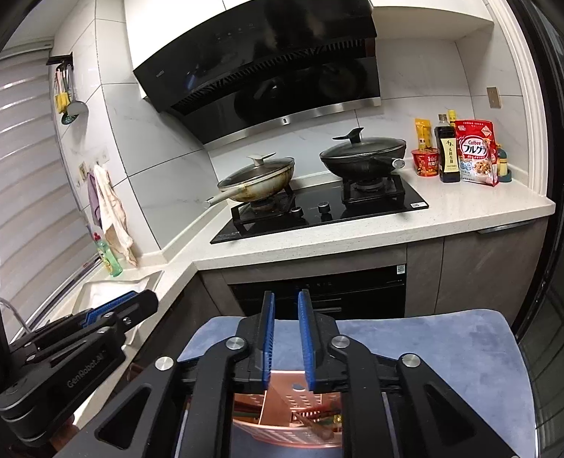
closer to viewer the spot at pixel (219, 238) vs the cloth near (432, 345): the cloth near (432, 345)
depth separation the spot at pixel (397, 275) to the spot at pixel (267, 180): 6.7 in
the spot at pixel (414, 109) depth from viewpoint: 33.8 in
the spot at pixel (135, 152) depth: 27.7 in
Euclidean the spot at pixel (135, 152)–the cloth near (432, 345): 40.5 in
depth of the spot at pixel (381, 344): 13.4 in
